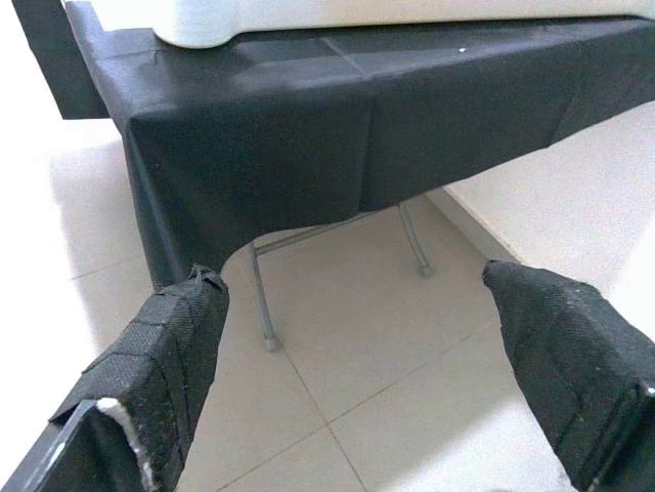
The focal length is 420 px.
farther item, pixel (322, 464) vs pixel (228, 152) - pixel (322, 464)
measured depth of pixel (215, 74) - 25.4 cm
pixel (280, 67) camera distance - 26.9 cm
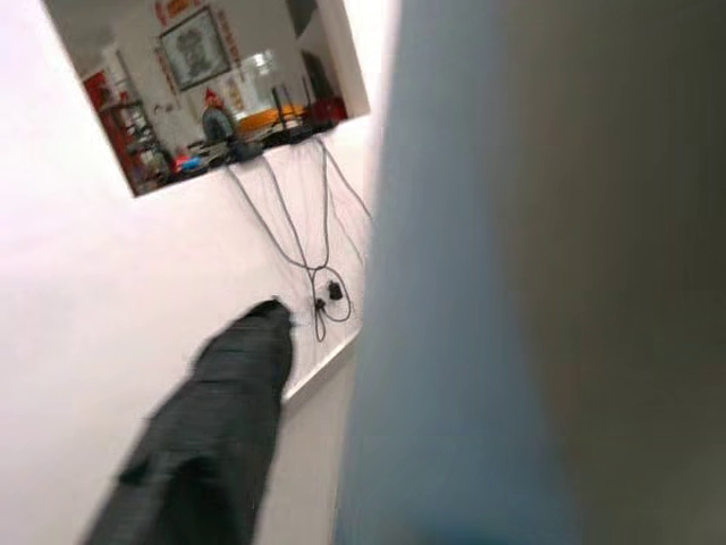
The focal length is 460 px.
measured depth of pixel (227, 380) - 7.4 cm
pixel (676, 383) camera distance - 6.1 cm
